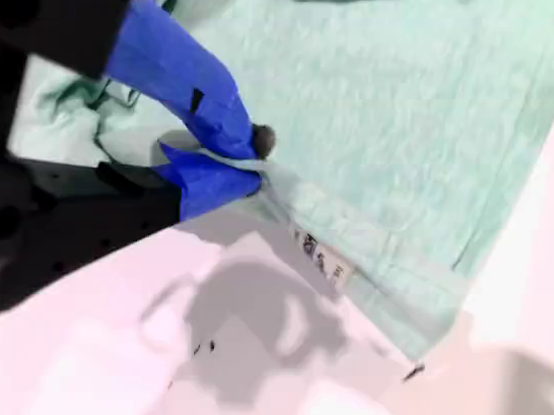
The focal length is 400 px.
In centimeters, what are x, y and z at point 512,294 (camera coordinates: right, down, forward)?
(5.0, 1.9, 8.5)

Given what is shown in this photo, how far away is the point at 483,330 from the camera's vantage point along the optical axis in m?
0.088

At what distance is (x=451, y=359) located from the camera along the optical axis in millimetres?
92

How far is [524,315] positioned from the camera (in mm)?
83

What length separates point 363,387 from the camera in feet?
0.345

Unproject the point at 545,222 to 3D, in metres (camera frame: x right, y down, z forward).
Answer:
(0.055, 0.003, 0.082)

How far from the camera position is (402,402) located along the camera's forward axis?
0.099 metres

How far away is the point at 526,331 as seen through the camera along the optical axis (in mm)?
83

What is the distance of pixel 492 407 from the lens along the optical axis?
0.284 ft

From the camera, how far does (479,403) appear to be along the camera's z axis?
0.289 ft

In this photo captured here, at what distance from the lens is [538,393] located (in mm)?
82
